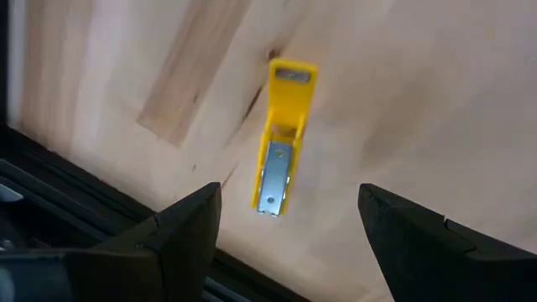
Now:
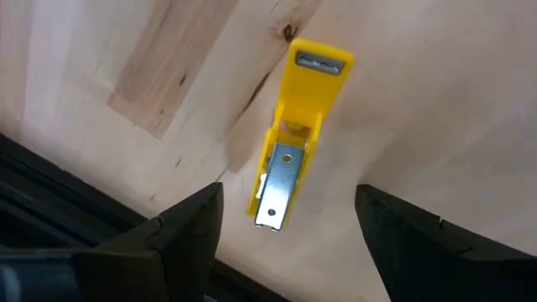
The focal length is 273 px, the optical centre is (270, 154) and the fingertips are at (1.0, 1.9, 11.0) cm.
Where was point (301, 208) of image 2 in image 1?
[299, 197]
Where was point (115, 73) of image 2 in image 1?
[144, 97]
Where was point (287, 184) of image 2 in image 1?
[281, 175]
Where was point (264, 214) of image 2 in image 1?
[265, 202]
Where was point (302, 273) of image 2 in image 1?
[305, 260]
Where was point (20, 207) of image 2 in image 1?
[68, 213]
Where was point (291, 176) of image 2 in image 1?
[284, 167]
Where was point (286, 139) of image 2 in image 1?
[278, 139]
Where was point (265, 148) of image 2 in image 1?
[261, 147]
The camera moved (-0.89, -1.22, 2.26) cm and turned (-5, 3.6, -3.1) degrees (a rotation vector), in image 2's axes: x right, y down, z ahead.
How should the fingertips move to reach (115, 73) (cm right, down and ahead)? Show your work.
Match in image 1: (144, 97)
Lens distortion: small
With the camera's turn undone = (144, 97) rotated by (5, -3.6, 3.1) degrees = (123, 62)
Parallax in y = 62 - 73 = -11 px
Pixels from centre = 62 - 154 = -92 px
Depth = (focal length * move down - pixels from centre * move ahead) / parallax = (273 * (-1.22) - (-92) * 2.26) / (-11) = (-333.06 - (-207.92)) / (-11) = -125.14 / (-11) = 11.4 cm
Right of the camera = (x - centre x) * depth / focal length = (115 - 270) * 11.4 / 273 = -6.5 cm
Down from the camera = (y - centre y) * depth / focal length = (73 - 154) * 11.4 / 273 = -3.4 cm
From the fingertips = (right, down, depth) - fingertips = (-6.5, -3.4, 11.4) - (1.0, 1.9, 11.0) = (-7.5, -5.3, 0.4) cm
Between the fingers? no
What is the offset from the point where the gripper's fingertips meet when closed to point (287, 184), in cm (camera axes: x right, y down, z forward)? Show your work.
Match in image 1: (281, 175)
Lens distortion: small
With the camera's turn undone = (281, 175) rotated by (5, -3.6, 3.1) degrees = (263, 151)
Parallax in y = 151 - 184 = -33 px
Pixels from centre = 151 - 154 = -3 px
Depth = (focal length * move down - pixels from centre * move ahead) / parallax = (273 * (-1.22) - (-3) * 2.26) / (-33) = (-333.06 - (-6.78)) / (-33) = -326.28 / (-33) = 9.9 cm
Right of the camera = (x - centre x) * depth / focal length = (287 - 270) * 9.9 / 273 = 0.6 cm
Down from the camera = (y - centre y) * depth / focal length = (184 - 154) * 9.9 / 273 = 1.1 cm
From the fingertips = (right, down, depth) - fingertips = (0.6, 1.1, 9.9) - (1.0, 1.9, 11.0) = (-0.4, -0.8, -1.1) cm
Between the fingers? maybe
